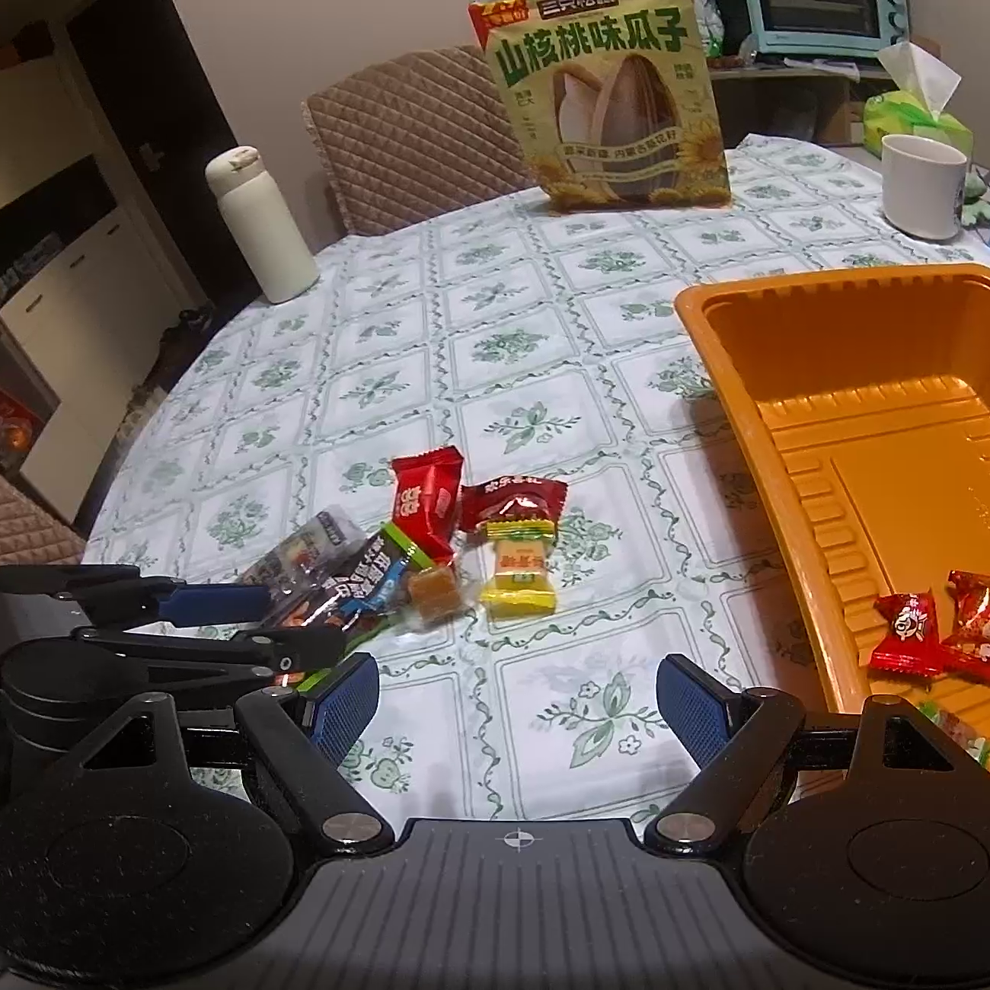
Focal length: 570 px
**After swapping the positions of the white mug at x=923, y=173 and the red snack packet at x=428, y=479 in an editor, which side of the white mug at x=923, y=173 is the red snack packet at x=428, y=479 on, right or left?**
right

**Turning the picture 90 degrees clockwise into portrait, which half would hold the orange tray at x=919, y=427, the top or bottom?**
bottom

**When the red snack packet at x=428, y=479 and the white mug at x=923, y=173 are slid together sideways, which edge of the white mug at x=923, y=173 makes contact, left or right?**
left

